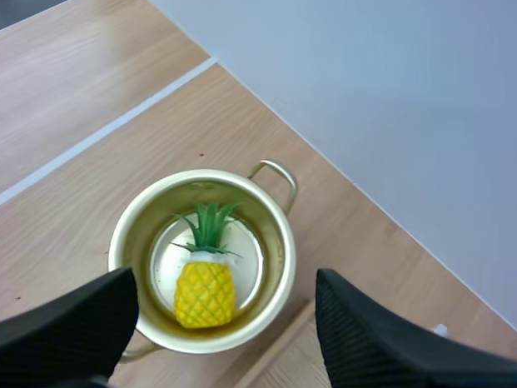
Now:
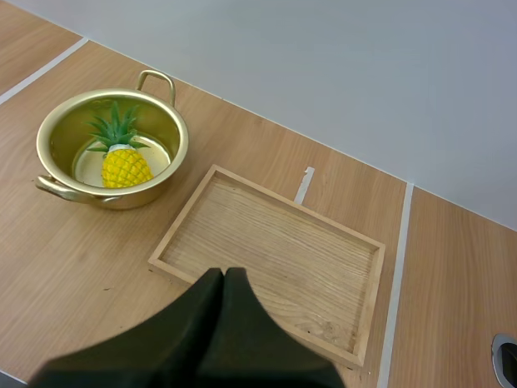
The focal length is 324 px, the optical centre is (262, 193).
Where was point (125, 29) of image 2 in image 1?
[259, 68]
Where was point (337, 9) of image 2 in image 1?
out of view
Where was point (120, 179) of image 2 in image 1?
[192, 313]
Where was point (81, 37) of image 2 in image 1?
[208, 56]
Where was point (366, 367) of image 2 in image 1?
out of view
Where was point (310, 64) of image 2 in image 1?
[511, 220]
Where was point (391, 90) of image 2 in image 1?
out of view
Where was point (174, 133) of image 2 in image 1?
[278, 250]
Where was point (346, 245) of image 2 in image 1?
out of view
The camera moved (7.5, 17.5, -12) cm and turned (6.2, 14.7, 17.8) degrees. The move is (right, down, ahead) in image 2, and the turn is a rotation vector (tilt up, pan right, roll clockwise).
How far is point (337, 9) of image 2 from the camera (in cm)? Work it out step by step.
Same point in image 1: out of view, so can't triangulate
Depth by eye ≈ 36.6 cm
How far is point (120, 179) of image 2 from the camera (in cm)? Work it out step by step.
Same point in image 1: (192, 313)
Lens distortion: small
Without the rotation = (192, 313) rotated by (-6.2, -14.7, -17.8) degrees = (146, 398)
Shift in y = 398 − 179 = 219 px
Pixels from centre = 398 − 193 = 205 px
Depth = (focal length × move down − pixels from centre × move ahead) / shift = (324 × 17.5 − 205 × (-12)) / 219 = (5670 − (-2460)) / 219 = 8130 / 219 = 37.1 cm
